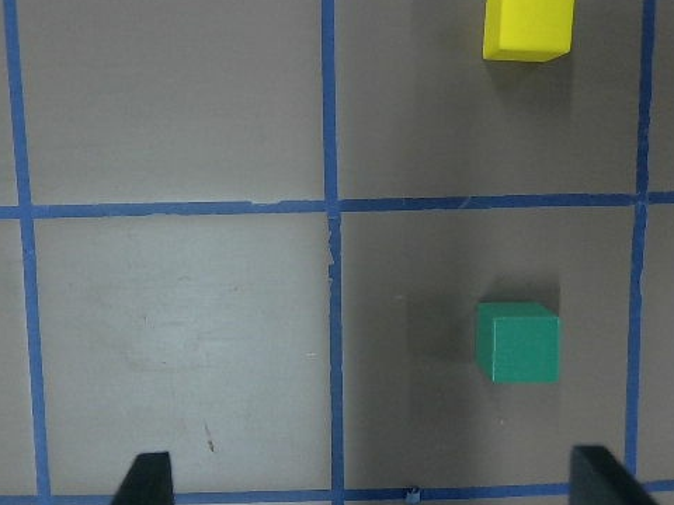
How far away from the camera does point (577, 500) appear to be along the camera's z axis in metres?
0.14

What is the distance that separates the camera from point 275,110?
0.49m

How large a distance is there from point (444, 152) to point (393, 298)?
0.12 metres

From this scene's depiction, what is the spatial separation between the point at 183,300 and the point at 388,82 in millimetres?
233

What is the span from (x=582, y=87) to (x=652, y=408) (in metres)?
0.27

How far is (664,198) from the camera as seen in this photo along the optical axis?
0.52 metres

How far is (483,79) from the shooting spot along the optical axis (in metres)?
0.50

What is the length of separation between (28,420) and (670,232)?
1.744 feet

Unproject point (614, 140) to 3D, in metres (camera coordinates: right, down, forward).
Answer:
(0.214, -0.086, 0.507)

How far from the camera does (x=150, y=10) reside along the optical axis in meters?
0.48

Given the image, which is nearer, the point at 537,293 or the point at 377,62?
the point at 377,62

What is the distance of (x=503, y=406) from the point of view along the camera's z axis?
53.5 cm

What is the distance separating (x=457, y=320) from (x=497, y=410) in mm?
82

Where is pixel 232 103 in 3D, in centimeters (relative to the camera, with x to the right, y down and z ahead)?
(-8.0, -11.4, 49.1)

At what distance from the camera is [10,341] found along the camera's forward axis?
0.51 m

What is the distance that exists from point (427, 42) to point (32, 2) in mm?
298

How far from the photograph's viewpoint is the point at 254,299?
20.23 inches

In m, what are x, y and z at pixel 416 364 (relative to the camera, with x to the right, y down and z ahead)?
(0.063, 0.089, 0.527)

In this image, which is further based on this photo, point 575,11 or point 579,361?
point 579,361

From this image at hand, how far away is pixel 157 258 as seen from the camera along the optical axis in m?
0.51

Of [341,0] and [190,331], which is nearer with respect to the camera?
[341,0]
